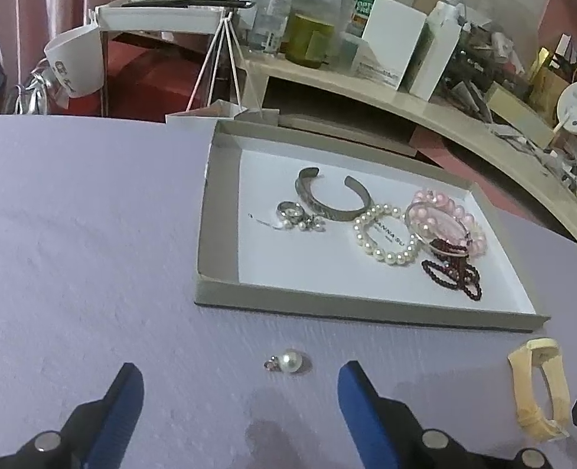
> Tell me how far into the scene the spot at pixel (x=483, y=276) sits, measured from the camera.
around 306mm
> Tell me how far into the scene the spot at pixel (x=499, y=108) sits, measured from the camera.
around 808mm
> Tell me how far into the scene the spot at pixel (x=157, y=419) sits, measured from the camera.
around 150mm
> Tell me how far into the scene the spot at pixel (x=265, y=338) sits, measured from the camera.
around 201mm
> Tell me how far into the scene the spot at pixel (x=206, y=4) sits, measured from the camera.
around 531mm
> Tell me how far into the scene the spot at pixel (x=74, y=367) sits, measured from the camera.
around 154mm
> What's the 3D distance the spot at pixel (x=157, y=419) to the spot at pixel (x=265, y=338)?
around 77mm
